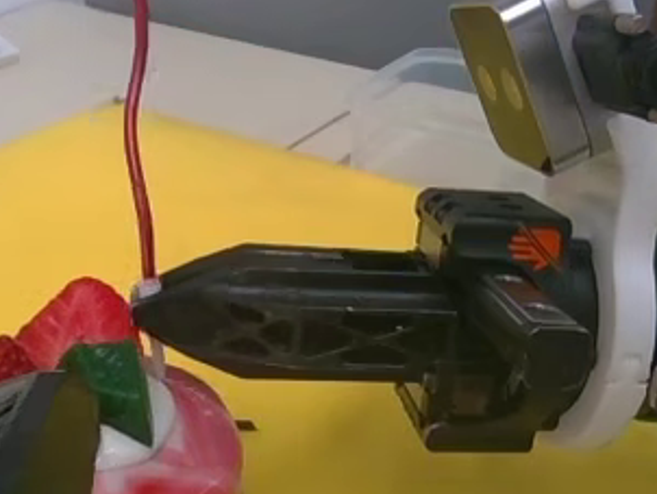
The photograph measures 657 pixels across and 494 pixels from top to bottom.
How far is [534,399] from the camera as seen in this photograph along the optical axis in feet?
0.664

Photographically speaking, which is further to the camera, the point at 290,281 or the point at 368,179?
the point at 368,179

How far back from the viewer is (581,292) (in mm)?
194

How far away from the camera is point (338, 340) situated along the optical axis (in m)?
0.197

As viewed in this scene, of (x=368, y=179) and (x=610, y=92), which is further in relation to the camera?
(x=368, y=179)

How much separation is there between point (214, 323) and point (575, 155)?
8.7 cm

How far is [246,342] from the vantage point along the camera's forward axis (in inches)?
7.84

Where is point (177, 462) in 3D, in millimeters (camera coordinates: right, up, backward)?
(-33, -46, -181)

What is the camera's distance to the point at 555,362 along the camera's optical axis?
0.167 metres

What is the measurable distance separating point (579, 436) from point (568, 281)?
0.126 ft

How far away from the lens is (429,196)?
21.3cm

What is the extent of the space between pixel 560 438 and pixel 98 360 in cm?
11.2

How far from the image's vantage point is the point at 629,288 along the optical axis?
0.189 m

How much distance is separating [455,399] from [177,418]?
0.066 meters

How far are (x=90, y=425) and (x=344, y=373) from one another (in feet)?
0.360

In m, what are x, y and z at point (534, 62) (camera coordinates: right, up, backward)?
(0.040, 0.036, -0.176)

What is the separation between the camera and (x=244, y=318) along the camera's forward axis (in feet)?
0.644

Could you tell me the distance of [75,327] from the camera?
0.628 ft

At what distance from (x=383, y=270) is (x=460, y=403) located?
0.120 feet

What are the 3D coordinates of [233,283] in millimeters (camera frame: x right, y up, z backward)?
(-22, -9, -196)
